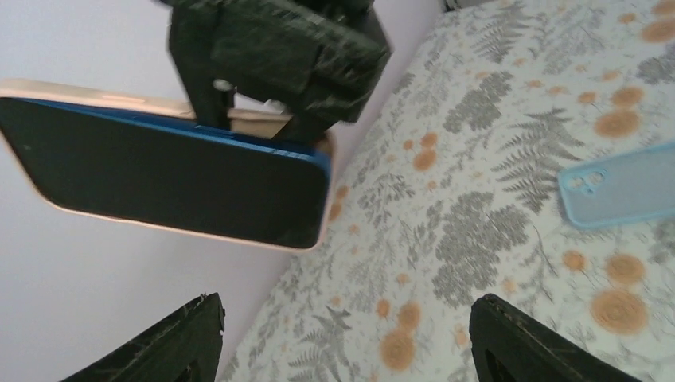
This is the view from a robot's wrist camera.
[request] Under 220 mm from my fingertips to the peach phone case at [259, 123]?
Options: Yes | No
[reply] Yes
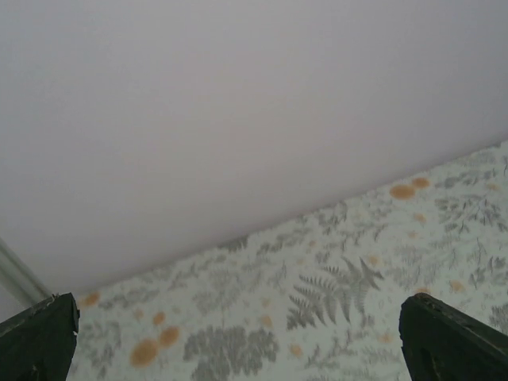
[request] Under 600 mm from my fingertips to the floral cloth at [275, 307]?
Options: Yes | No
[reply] Yes
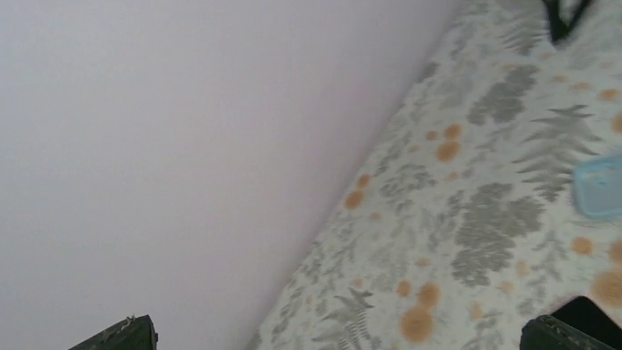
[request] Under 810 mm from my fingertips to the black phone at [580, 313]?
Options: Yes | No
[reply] Yes
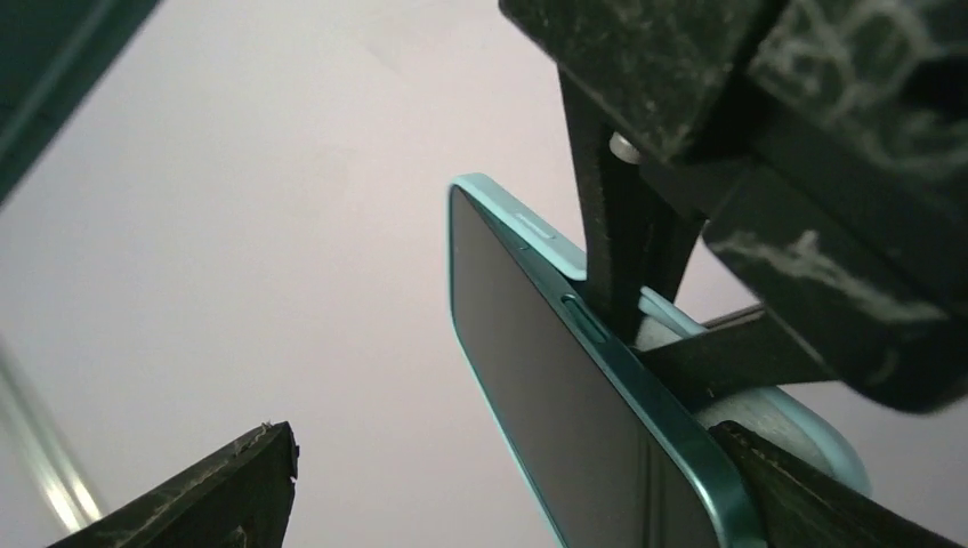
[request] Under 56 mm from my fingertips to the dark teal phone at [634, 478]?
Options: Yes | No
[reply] Yes
